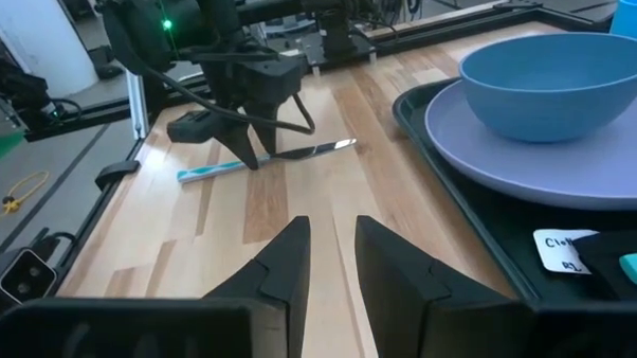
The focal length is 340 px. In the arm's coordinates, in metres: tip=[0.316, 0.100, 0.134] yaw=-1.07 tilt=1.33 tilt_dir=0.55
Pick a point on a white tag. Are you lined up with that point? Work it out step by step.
White tag: at (560, 258)
Going straight down, the gripper lands: below the picture
Offset right in the picture: about 0.148 m
Offset up in the picture: about 0.082 m
Picture right, in the arm's axes = (cos(yaw), sin(yaw)) = (cos(-1.07), sin(-1.07)) = (0.480, -0.877)
Picture up, in the arm's axes = (-sin(yaw), cos(yaw)) = (0.877, 0.480)
Move = offset right * picture right + offset up * picture up = 0.148 * (0.480, -0.877) + 0.082 * (0.877, 0.480) = (0.143, -0.090) m
Target = tip + move = (0.316, 0.100) + (0.143, -0.090) = (0.459, 0.010) m
Distance to move = sqrt(0.143^2 + (-0.090)^2) = 0.169 m
Lined up (within 0.02 m)? 0.169 >= 0.02, so no
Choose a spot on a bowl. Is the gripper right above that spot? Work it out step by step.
Bowl: at (550, 83)
Going straight down, the gripper lands: below the picture
Offset right in the picture: about 0.248 m
Offset up in the picture: about 0.280 m
Picture right, in the arm's axes = (cos(yaw), sin(yaw)) = (cos(-1.07), sin(-1.07)) = (0.480, -0.877)
Picture up, in the arm's axes = (-sin(yaw), cos(yaw)) = (0.877, 0.480)
Move = offset right * picture right + offset up * picture up = 0.248 * (0.480, -0.877) + 0.280 * (0.877, 0.480) = (0.365, -0.083) m
Target = tip + move = (0.316, 0.100) + (0.365, -0.083) = (0.681, 0.017) m
Distance to move = sqrt(0.365^2 + (-0.083)^2) = 0.374 m
Lined up (within 0.02 m)? 0.374 >= 0.02, so no
